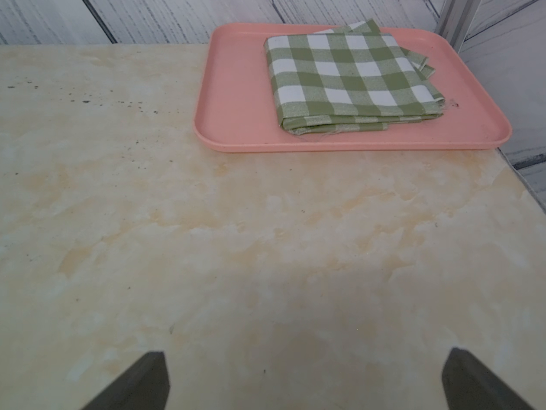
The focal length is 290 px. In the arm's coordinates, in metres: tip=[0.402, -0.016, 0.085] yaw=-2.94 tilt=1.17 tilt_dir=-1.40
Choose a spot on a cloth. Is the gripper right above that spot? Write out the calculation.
Cloth: pixel (348, 77)
Spot straight below the gripper: (299, 395)
Gap right in the image ≈ 0.040 m
Gap up in the image ≈ 0.250 m
Image right, in the arm's axes = (cos(yaw), sin(yaw)) = (cos(-2.94), sin(-2.94)) = (-0.980, -0.200)
Image up, in the arm's axes = (-sin(yaw), cos(yaw)) = (0.200, -0.980)
Move = gap right × image right + gap up × image up = 0.040 × (-0.980, -0.200) + 0.250 × (0.200, -0.980) = (0.011, -0.253) m
Goal = tip + move = (0.402, -0.016) + (0.011, -0.253) = (0.413, -0.269) m
Distance to move = √(0.011² + (-0.253)²) = 0.253 m
Lined up (within 0.02 m)? 0.253 ≥ 0.02, so no
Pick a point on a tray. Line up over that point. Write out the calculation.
Tray: pixel (232, 112)
Spot straight below the gripper: (299, 395)
Gap right in the image ≈ -0.072 m
Gap up in the image ≈ 0.211 m
Image right, in the arm's axes = (cos(yaw), sin(yaw)) = (cos(-2.94), sin(-2.94)) = (-0.980, -0.200)
Image up, in the arm's axes = (-sin(yaw), cos(yaw)) = (0.200, -0.980)
Move = gap right × image right + gap up × image up = -0.072 × (-0.980, -0.200) + 0.211 × (0.200, -0.980) = (0.113, -0.192) m
Goal = tip + move = (0.402, -0.016) + (0.113, -0.192) = (0.515, -0.208) m
Distance to move = √(0.113² + (-0.192)²) = 0.223 m
Lined up already (within 0.02 m)? 0.223 ≥ 0.02, so no
